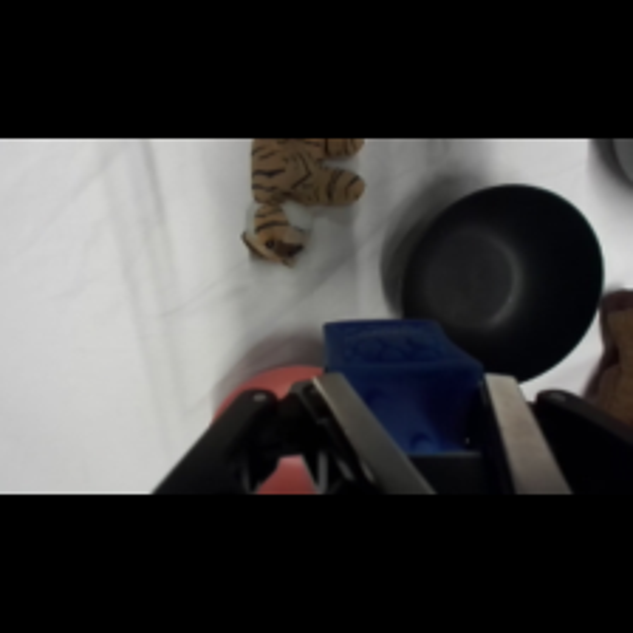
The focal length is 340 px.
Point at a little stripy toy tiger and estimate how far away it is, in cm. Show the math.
Location: (300, 190)
Opposite edges: (255, 202), (354, 202)
Size in the image = 354 − 255 = 99 px
Real size ≈ 8.6 cm
Distance from the camera = focal length × real size ÷ size in the image = 340 × 8.6 ÷ 99 = 29.5 cm
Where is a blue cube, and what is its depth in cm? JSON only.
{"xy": [402, 380], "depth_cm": 11.9}
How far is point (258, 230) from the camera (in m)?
0.29
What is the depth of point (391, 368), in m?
0.12
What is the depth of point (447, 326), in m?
0.36
